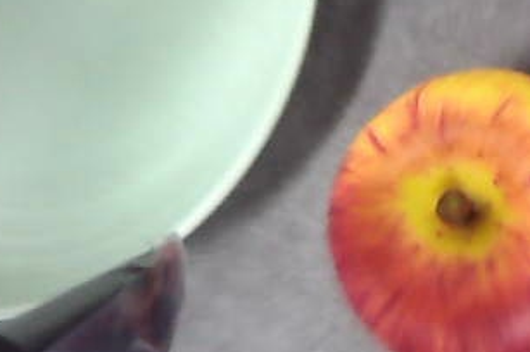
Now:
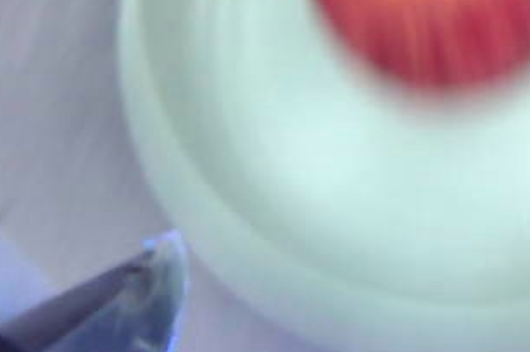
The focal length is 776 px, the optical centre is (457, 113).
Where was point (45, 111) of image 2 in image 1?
out of view
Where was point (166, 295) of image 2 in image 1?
on the gripper
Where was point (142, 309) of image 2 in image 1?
on the gripper
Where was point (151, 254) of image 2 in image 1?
on the gripper
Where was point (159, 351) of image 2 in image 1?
on the gripper
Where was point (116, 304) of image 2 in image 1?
on the gripper
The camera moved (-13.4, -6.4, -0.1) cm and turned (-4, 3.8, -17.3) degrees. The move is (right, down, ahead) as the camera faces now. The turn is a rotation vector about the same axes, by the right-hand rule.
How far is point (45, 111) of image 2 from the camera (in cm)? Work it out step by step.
In image 1: out of view, so can't triangulate
Depth ~ 25.6 cm
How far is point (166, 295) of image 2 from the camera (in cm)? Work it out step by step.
In image 1: it moves with the camera, so can't triangulate
Depth ~ 9.9 cm
